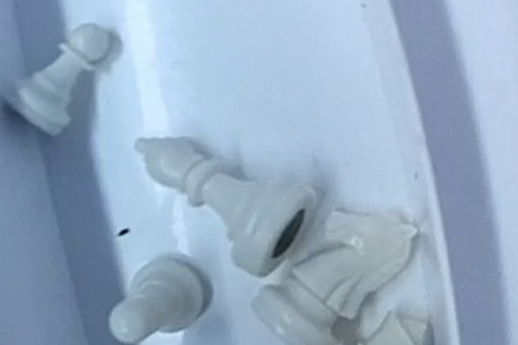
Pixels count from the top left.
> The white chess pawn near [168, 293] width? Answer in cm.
roughly 1.5 cm
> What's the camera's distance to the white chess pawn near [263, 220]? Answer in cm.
roughly 9.9 cm
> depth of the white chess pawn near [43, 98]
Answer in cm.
roughly 11.1 cm
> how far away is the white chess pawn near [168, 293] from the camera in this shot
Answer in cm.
roughly 11.2 cm
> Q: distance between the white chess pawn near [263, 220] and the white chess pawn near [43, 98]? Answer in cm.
roughly 5.1 cm
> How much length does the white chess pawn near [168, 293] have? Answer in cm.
roughly 2.2 cm
